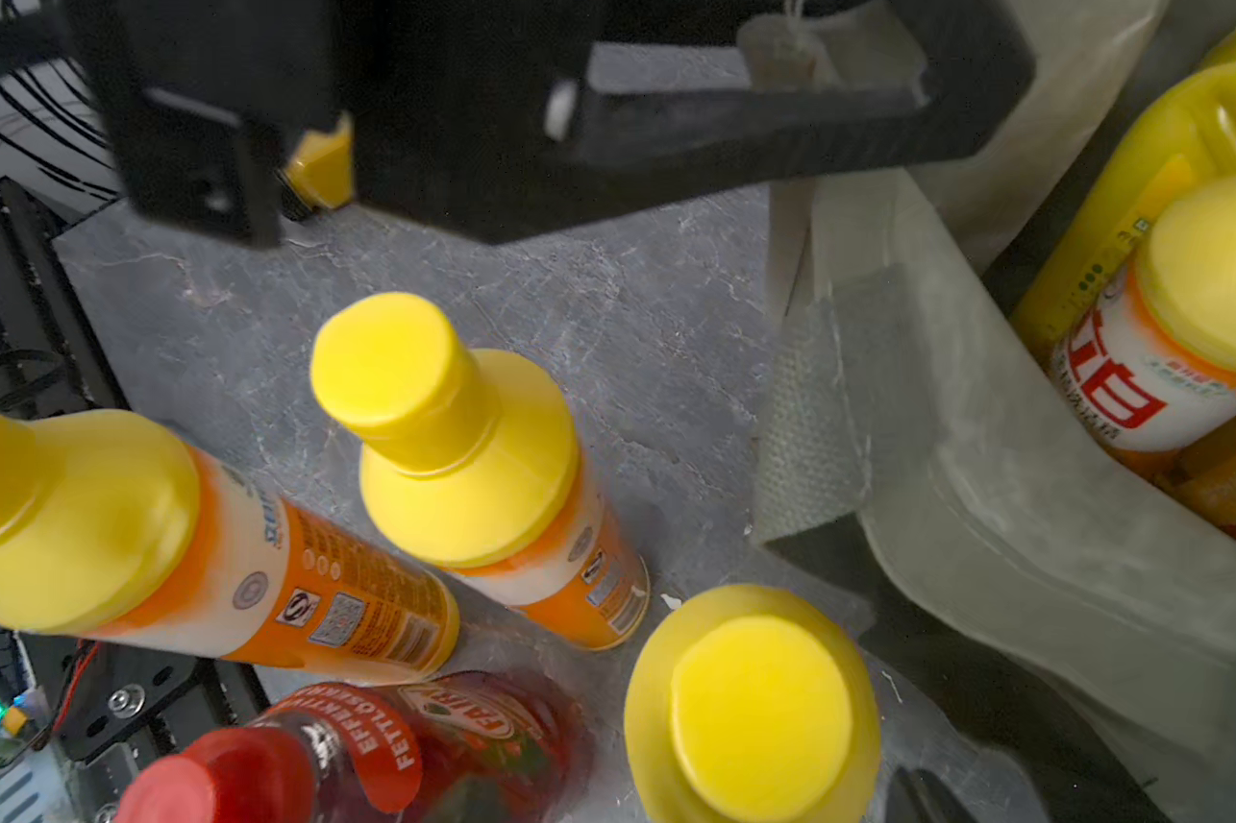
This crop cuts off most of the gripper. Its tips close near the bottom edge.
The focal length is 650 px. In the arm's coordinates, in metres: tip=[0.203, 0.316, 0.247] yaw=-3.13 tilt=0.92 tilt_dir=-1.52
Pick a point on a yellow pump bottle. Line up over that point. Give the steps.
Yellow pump bottle: pixel (93, 528)
Going straight down, the gripper lands at: (697, 803)
Error right in the image ≈ -0.142 m
Error up in the image ≈ 0.050 m
Image right, in the arm's axes = (cos(yaw), sin(yaw)) = (cos(-3.13), sin(-3.13)) = (-1.000, -0.012)
Image up, in the arm's axes = (-sin(yaw), cos(yaw)) = (0.012, -1.000)
Move = error right · image right + error up · image up = -0.142 · (-1.000, -0.012) + 0.050 · (0.012, -1.000) = (0.143, -0.048) m
Goal = tip + move = (0.203, 0.316) + (0.143, -0.048) = (0.346, 0.268) m
Length of the move = √(0.143² + (-0.048)²) = 0.151 m
Lined up before moving (within 0.02 m)? 0.151 ≥ 0.02, so no
